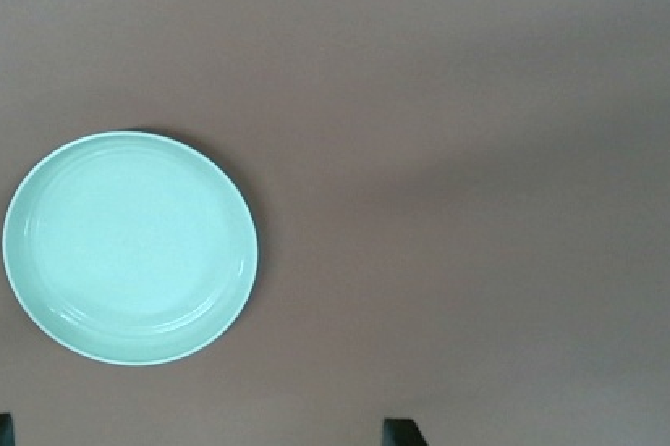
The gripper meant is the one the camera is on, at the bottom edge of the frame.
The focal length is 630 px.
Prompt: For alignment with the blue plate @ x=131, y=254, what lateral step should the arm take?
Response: 0.078m left

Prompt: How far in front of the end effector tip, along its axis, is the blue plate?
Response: 0.345m

